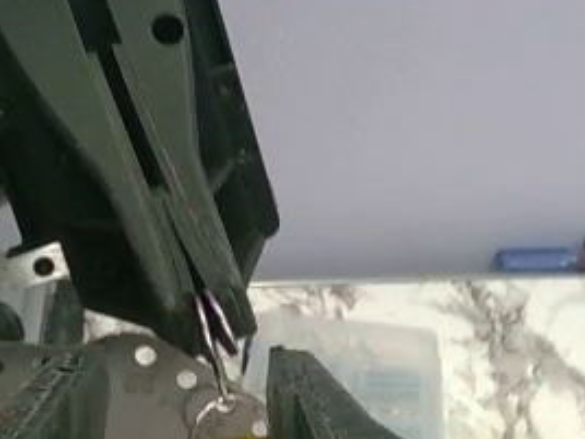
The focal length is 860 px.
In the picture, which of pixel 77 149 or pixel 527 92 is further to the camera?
pixel 527 92

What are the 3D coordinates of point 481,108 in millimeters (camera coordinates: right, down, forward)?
(168, -100, 794)

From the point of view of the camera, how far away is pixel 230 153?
9.25 inches

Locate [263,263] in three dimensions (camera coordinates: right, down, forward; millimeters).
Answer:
(-30, 43, 832)

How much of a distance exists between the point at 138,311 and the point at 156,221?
0.116 feet

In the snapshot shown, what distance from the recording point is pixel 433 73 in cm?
76.9

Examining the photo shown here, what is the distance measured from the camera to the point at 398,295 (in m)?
0.770

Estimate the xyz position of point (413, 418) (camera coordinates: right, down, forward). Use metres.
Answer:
(0.081, 0.135, 0.583)

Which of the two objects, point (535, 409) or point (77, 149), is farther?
point (535, 409)

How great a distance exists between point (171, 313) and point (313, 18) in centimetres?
59.5

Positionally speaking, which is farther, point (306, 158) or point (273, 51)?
point (306, 158)

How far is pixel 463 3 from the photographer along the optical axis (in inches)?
29.34

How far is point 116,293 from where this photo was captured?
0.703 feet

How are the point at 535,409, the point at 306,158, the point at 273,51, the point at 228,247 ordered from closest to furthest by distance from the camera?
the point at 228,247 < the point at 535,409 < the point at 273,51 < the point at 306,158

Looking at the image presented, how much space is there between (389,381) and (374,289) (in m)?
0.171

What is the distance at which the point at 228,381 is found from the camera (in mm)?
167

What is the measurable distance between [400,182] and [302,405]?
2.336 feet

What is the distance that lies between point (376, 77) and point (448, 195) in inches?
5.62

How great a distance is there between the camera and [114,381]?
17.1 cm

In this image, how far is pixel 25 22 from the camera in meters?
0.202

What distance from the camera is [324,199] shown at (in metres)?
0.810

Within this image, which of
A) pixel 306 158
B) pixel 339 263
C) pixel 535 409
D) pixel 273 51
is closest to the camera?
pixel 535 409
